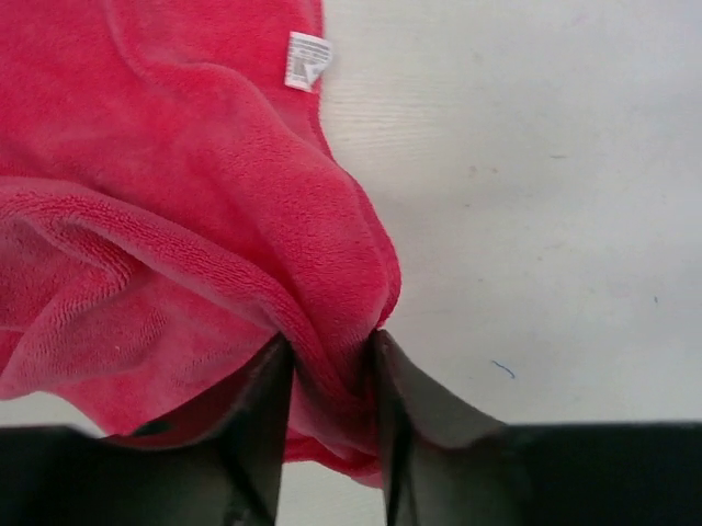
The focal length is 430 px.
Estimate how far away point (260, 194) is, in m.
0.15
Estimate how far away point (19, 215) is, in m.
0.15
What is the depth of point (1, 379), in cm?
17.2
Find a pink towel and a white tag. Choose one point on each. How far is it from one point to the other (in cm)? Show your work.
Pink towel: pixel (133, 276), depth ≈ 16.7 cm
White tag: pixel (310, 54), depth ≈ 20.6 cm
Offset in the image plane ≈ 12.6 cm
Depth offset = 20.6 − 16.7 = 3.9 cm
Distance = √(offset in the image plane² + depth offset²) = √(12.6² + 3.9²) = 13.2 cm
